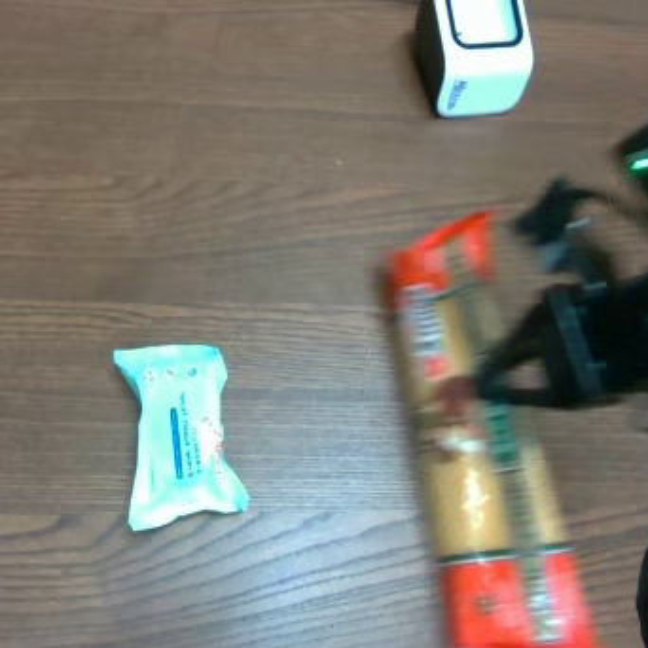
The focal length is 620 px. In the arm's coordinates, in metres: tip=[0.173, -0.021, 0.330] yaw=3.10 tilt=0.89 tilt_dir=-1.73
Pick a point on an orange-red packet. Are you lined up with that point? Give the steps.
Orange-red packet: pixel (506, 561)
Spot straight below the gripper: (228, 609)
Gap right in the image: about 0.162 m
Gap up in the image: about 0.026 m
Image right, in the arm's axes = (cos(yaw), sin(yaw)) = (cos(3.10), sin(3.10)) = (-0.999, 0.042)
Image up, in the arm's axes = (-sin(yaw), cos(yaw)) = (-0.042, -0.999)
Move = gap right * image right + gap up * image up = 0.162 * (-0.999, 0.042) + 0.026 * (-0.042, -0.999) = (-0.163, -0.019) m
New position = tip + move = (0.173, -0.021) + (-0.163, -0.019) = (0.010, -0.040) m
Distance to move = sqrt((-0.163)^2 + (-0.019)^2) = 0.164 m
Lined up (within 0.02 m)? 0.164 >= 0.02, so no
